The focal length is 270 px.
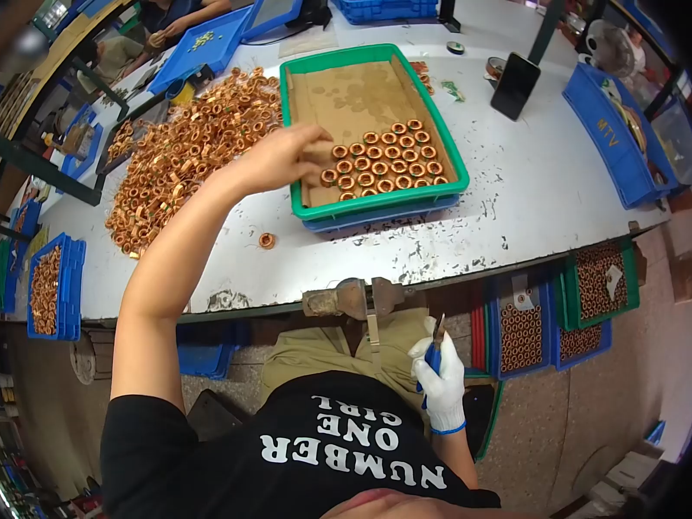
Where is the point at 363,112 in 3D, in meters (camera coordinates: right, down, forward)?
(0.036, -0.263, 0.426)

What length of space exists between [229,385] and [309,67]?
1.325 meters

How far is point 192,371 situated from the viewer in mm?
842

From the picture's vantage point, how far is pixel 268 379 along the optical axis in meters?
0.561

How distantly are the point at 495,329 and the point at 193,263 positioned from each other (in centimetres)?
90.6

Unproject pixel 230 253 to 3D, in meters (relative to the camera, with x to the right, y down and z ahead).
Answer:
(-0.213, -0.011, 0.459)

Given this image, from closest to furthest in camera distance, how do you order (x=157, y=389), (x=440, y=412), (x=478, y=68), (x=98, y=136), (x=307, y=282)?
(x=157, y=389), (x=440, y=412), (x=307, y=282), (x=478, y=68), (x=98, y=136)

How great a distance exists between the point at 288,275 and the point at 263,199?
0.161 m

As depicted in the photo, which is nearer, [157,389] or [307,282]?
[157,389]

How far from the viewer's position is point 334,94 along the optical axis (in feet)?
1.440

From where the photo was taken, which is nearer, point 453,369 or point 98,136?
point 453,369

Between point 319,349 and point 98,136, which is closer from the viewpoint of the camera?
point 319,349

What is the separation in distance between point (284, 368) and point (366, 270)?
0.326 m

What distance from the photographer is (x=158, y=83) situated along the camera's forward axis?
2.121ft

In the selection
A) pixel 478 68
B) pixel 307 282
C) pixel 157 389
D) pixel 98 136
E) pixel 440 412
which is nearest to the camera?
pixel 157 389

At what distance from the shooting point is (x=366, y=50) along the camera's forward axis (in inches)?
16.79

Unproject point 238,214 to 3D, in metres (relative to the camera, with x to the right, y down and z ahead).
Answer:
(-0.207, -0.088, 0.479)

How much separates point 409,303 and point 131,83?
4.942ft

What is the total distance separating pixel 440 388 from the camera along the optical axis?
0.300 m

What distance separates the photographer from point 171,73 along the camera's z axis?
2.220 feet

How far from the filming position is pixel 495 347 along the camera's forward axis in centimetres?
79.4

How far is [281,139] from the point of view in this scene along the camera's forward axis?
27.3cm

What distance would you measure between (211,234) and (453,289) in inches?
40.49
